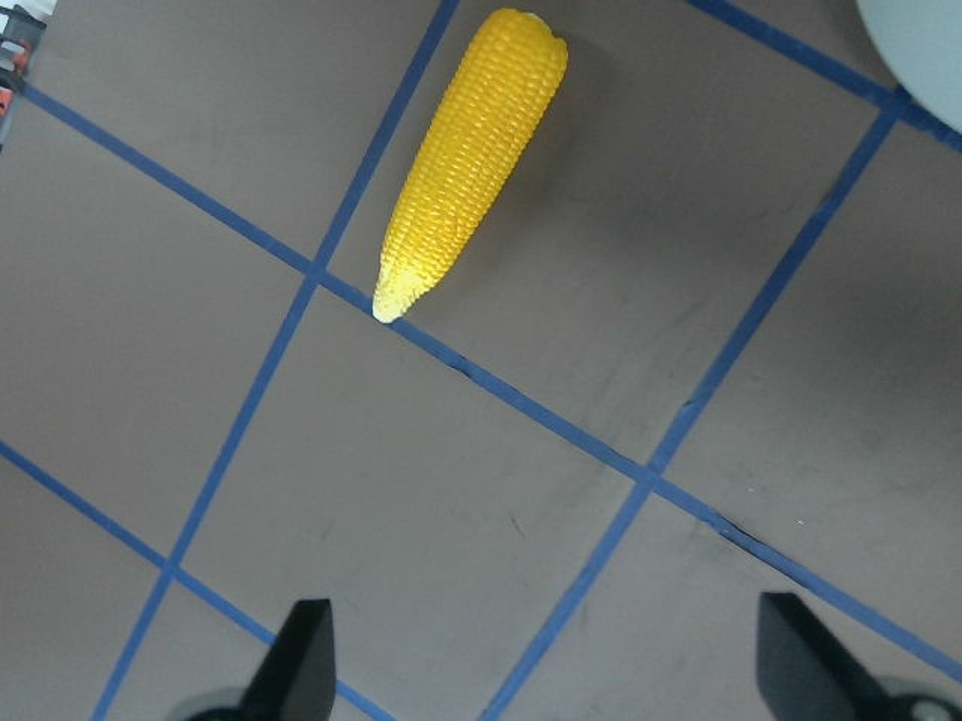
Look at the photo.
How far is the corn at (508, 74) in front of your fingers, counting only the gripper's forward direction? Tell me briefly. I'd say 21.2 cm.
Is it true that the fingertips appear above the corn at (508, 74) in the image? No.
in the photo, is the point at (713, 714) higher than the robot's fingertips No.
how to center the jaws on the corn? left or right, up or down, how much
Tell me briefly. Shift 0.1 cm left and 18.3 cm up.
